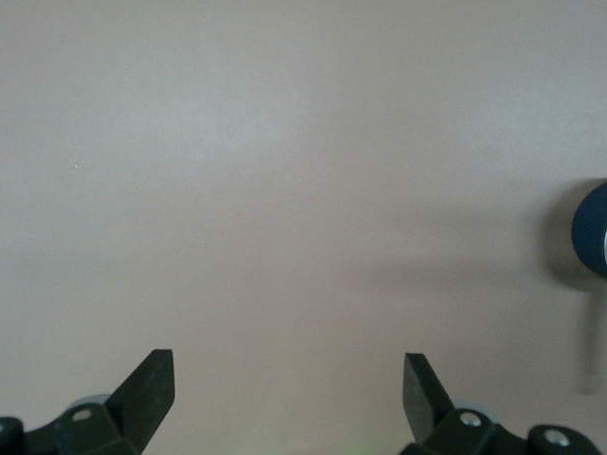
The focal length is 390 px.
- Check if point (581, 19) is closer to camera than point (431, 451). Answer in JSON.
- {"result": false}
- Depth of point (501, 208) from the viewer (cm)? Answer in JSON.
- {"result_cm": 60}
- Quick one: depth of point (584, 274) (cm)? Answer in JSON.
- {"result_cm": 60}
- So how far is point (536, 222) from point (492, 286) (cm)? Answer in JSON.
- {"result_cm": 12}
